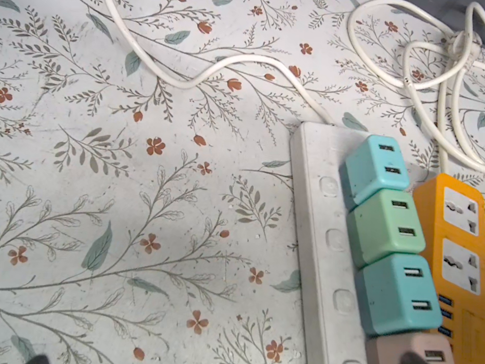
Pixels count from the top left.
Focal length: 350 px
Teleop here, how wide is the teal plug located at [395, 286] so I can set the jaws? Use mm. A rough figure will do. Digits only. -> 47
